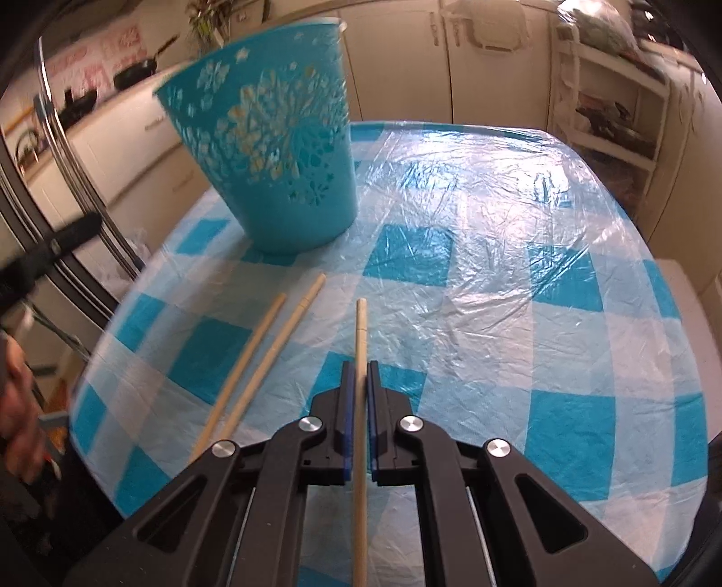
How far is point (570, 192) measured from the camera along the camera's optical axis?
0.648 feet

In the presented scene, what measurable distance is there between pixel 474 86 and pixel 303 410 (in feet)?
3.520

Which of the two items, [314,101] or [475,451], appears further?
[314,101]

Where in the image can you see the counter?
(143,128)

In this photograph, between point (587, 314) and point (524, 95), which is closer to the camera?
point (587, 314)

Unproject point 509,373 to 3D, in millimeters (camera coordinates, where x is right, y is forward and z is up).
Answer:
(75, 123, -36)

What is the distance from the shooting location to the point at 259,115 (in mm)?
116

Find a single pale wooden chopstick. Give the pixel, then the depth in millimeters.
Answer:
[360,334], 143 millimeters

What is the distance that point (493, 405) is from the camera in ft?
0.379

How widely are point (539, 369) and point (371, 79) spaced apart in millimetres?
1115

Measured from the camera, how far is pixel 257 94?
0.347 ft

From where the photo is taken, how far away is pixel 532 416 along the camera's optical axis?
0.107 meters

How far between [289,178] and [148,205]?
1.155 m

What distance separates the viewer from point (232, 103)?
105 mm

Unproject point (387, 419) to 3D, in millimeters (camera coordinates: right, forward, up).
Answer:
(8, 81, -36)

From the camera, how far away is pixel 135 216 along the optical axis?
0.814 m

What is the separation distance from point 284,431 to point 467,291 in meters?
0.129

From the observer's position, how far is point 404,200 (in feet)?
0.741

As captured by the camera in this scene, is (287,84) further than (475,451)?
Yes
